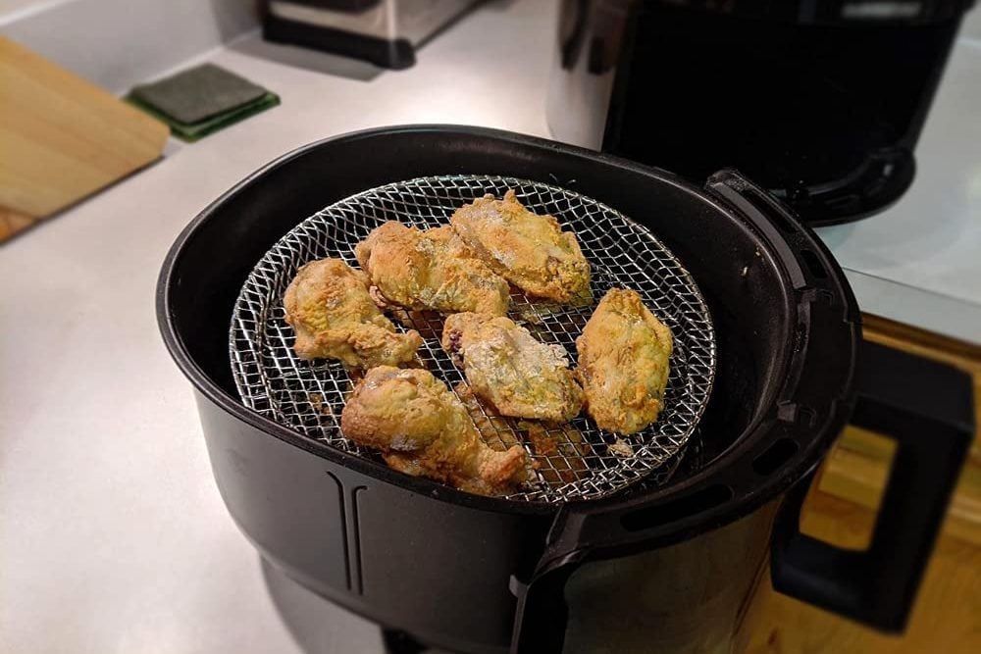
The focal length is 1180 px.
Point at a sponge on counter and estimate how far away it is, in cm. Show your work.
Position in the image: (201, 101)
Edge pixels: (129, 101), (278, 97)
Size in the image = √((278 - 129)² + (101 - 97)²) = 149 px
Actual size ≈ 11.0 cm
Depth = focal length × actual size / size in the image = 1180 × 11.0 / 149 = 87.1 cm
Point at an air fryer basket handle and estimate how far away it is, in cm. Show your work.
Position in the image: (904, 500)
Edge pixels: (838, 612), (940, 365)
Size in the image = √((940 - 838)² + (612 - 365)²) = 267 px
Actual size ≈ 9.1 cm
Depth = focal length × actual size / size in the image = 1180 × 9.1 / 267 = 40.2 cm
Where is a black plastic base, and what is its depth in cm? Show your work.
Position in the image: (340, 42)
Edge pixels: (264, 26), (415, 58)
Size in the image = √((415 - 264)² + (58 - 26)²) = 154 px
Actual size ≈ 12.5 cm
Depth = focal length × actual size / size in the image = 1180 × 12.5 / 154 = 95.8 cm
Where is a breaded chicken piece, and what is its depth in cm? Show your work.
Position in the image: (427, 432)
Edge pixels: (354, 389), (519, 481)
Size in the image = √((519 - 354)² + (481 - 389)²) = 189 px
Actual size ≈ 8.1 cm
Depth = focal length × actual size / size in the image = 1180 × 8.1 / 189 = 50.6 cm
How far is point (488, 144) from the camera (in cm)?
63.2
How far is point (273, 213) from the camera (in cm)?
60.8
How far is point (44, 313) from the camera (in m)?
0.682
